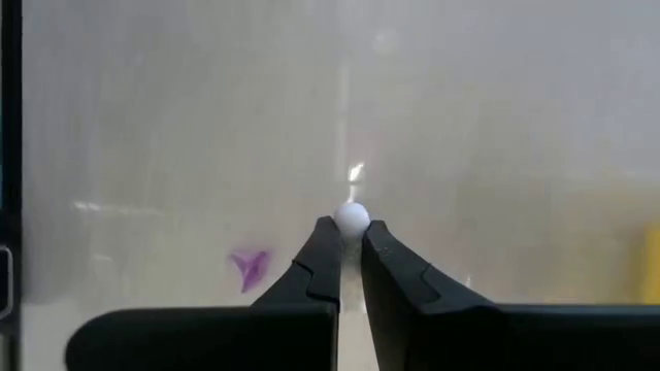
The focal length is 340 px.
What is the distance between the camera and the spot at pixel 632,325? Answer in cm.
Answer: About 3.6 centimetres.
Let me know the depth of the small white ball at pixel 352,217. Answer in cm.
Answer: Roughly 10.4 centimetres.
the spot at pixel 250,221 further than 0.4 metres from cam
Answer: no
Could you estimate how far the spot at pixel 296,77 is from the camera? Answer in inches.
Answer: Roughly 6.8 inches from the viewpoint.
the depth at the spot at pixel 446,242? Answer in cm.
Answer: 16.0 centimetres.
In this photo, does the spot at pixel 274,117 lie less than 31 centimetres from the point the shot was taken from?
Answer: yes
